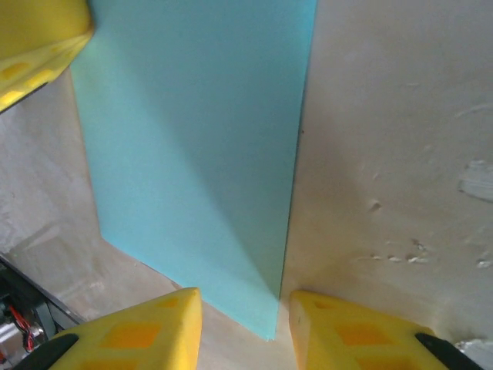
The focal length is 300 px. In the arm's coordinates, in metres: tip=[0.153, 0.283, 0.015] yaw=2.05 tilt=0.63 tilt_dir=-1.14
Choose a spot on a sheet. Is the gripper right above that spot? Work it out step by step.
Sheet: at (192, 139)
Going straight down, the gripper lands at: (261, 289)
Error right in the image: about -0.025 m
Error up in the image: about 0.047 m
Image right, in the arm's axes = (cos(yaw), sin(yaw)) = (cos(2.05), sin(2.05)) = (-0.461, 0.887)
Image up, in the arm's axes = (-sin(yaw), cos(yaw)) = (-0.887, -0.461)
Move = error right * image right + error up * image up = -0.025 * (-0.461, 0.887) + 0.047 * (-0.887, -0.461) = (-0.030, -0.044) m
New position = tip + move = (0.153, 0.283) + (-0.030, -0.044) = (0.123, 0.239) m
Length of the move = sqrt((-0.030)^2 + (-0.044)^2) = 0.053 m
Lined up (within 0.02 m)? 0.053 >= 0.02, so no
